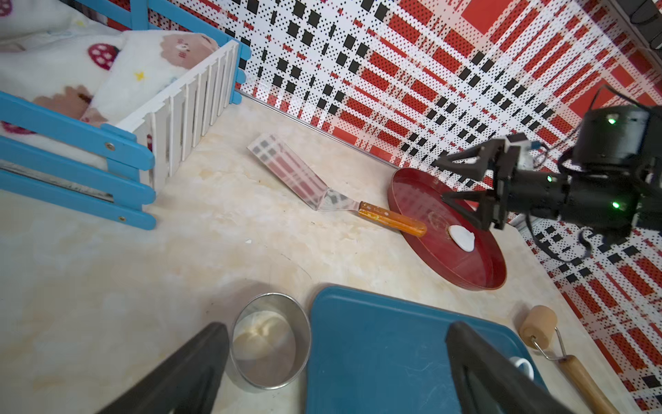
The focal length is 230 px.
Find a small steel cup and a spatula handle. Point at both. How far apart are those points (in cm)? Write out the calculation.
Small steel cup: at (270, 345), depth ≈ 21.7 cm
Spatula handle: at (371, 212), depth ≈ 39.8 cm
Offset in the image plane ≈ 16.6 cm
Depth offset = 39.8 - 21.7 = 18.1 cm
Straight-line distance = √(offset in the image plane² + depth offset²) = √(16.6² + 18.1²) = 24.6 cm
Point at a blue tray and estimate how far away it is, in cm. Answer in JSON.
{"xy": [378, 364], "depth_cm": 25.1}
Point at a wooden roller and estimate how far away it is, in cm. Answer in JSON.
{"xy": [536, 329], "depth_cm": 39.1}
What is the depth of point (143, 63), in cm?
25.7
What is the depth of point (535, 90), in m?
0.537
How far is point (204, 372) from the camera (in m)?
0.085
